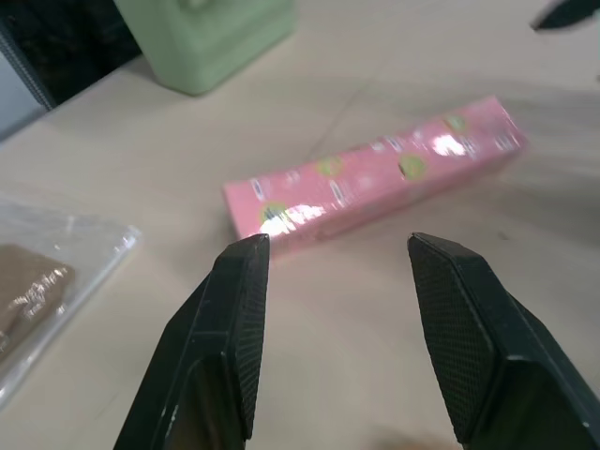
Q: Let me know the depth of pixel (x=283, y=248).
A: 0.292 m.
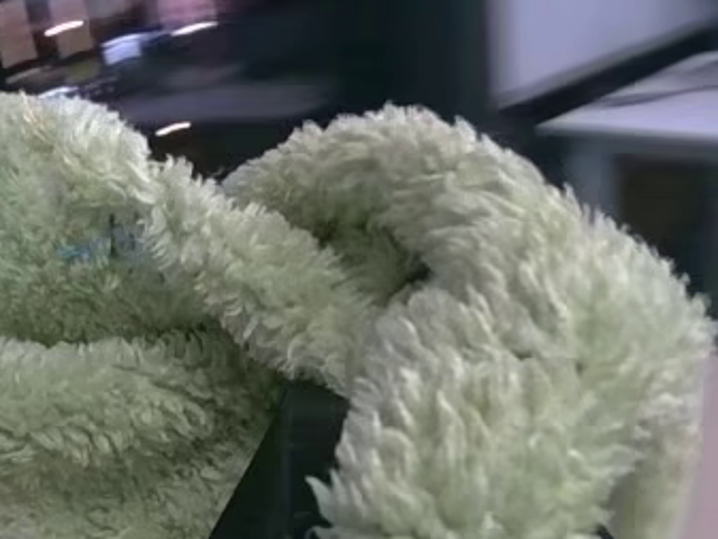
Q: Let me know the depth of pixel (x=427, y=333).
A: 0.071 m.
